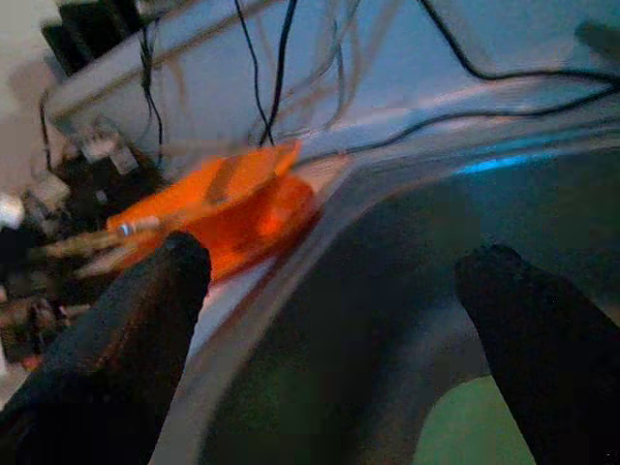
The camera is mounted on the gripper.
**The spot at pixel (184, 48): less than 60 centimeters from camera? Answer yes or no.**
yes

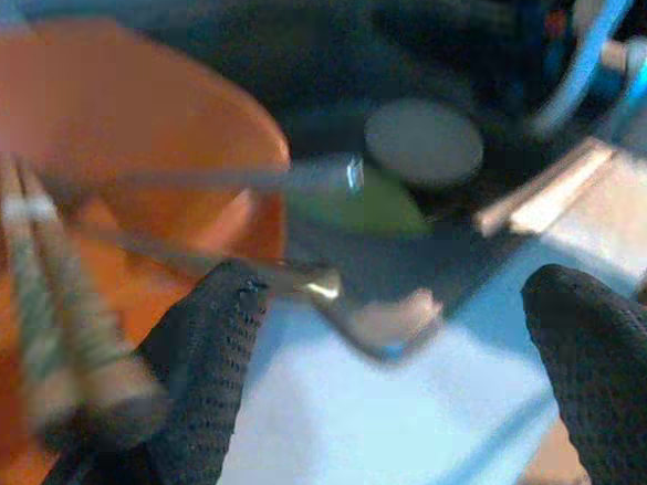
**The spot at pixel (128, 443): less than 10 centimeters from camera? Answer yes or no.**
yes

